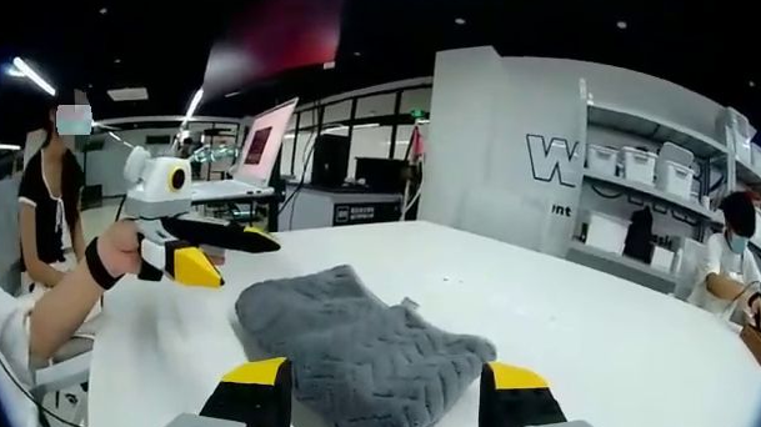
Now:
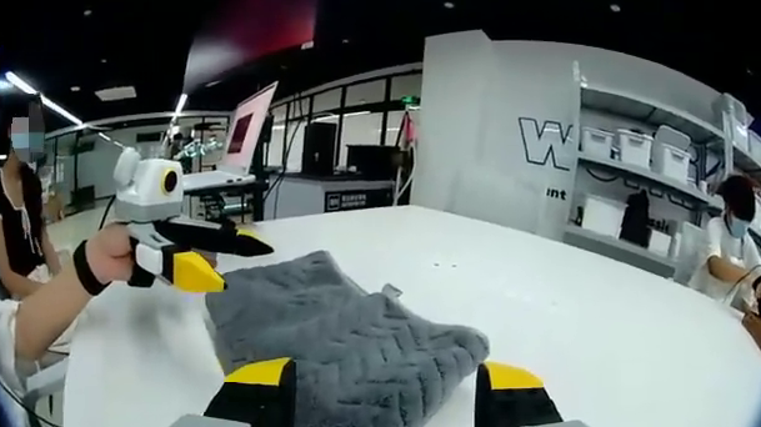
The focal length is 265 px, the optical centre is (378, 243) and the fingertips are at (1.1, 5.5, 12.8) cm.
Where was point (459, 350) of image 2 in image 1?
[471, 355]
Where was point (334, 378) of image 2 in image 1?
[368, 376]
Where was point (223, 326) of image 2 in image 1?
[256, 332]
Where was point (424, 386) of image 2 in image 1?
[444, 382]
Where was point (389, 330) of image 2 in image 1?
[409, 337]
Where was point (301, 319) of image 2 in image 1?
[330, 326]
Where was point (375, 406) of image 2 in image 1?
[405, 398]
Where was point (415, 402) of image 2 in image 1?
[437, 395]
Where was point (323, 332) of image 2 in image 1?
[355, 338]
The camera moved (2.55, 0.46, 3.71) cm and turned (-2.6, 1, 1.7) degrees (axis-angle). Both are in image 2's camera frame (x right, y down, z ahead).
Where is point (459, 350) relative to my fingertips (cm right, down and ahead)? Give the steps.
Same point in image 1: (471, 355)
Lens distortion: too large to triangulate
Depth by eye ≈ 23.2 cm
Right of the camera ≈ 7.8 cm
Down from the camera ≈ 10.3 cm
From the fingertips = (right, down, depth) - fingertips = (7.8, 10.3, 23.2) - (1.1, 5.5, 12.8) = (6.7, 4.8, 10.4) cm
Is that point where the fingertips would close? no
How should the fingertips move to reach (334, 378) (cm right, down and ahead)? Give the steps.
Same point in image 1: (368, 376)
Lens distortion: too large to triangulate
Depth by eye ≈ 19.2 cm
Right of the camera ≈ -3.6 cm
Down from the camera ≈ 10.9 cm
From the fingertips = (right, down, depth) - fingertips = (-3.6, 10.9, 19.2) - (1.1, 5.5, 12.8) = (-4.7, 5.4, 6.4) cm
Is that point where the fingertips would close? no
